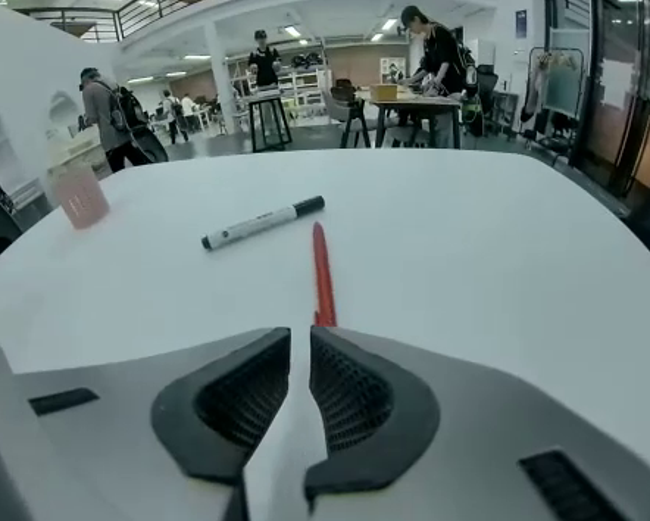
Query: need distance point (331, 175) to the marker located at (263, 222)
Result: 165 millimetres
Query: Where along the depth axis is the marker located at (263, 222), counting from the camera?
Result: 231 millimetres
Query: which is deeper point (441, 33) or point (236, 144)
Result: Point (236, 144)
